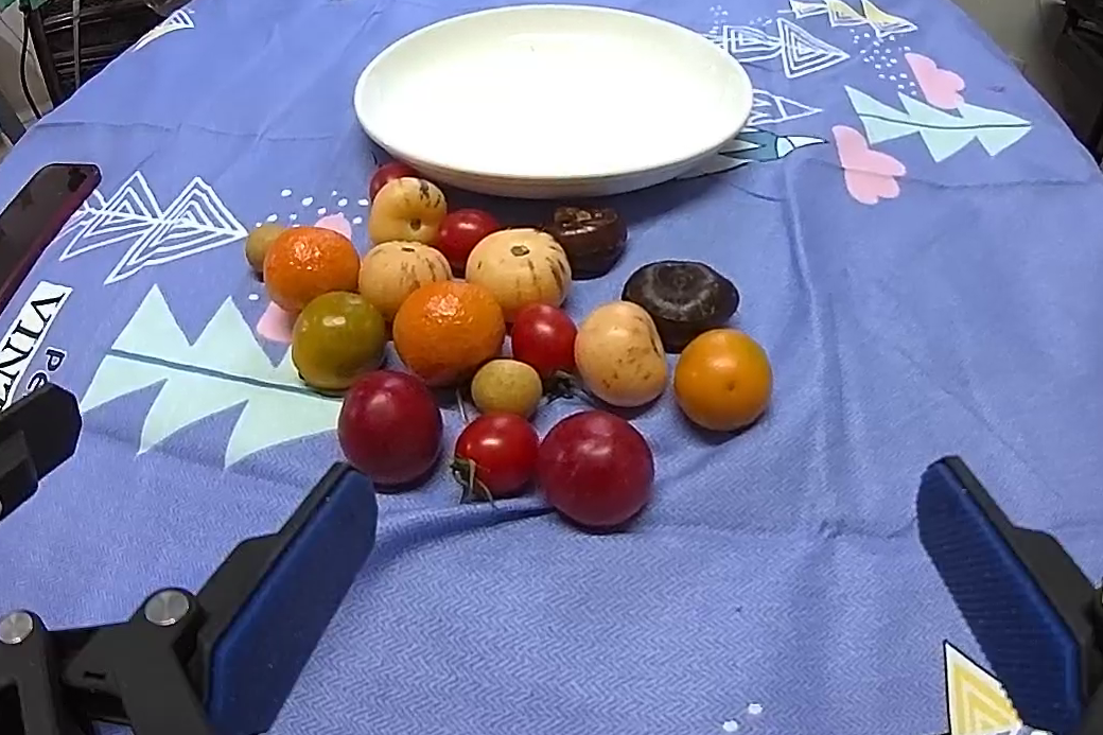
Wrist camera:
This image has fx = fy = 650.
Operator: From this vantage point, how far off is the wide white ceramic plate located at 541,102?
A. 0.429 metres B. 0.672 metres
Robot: A.
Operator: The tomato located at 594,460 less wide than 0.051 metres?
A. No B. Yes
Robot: B.
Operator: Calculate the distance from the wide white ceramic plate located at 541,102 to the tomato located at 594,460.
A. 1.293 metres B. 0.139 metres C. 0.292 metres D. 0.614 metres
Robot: C.
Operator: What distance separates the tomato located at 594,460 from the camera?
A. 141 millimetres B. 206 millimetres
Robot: B.
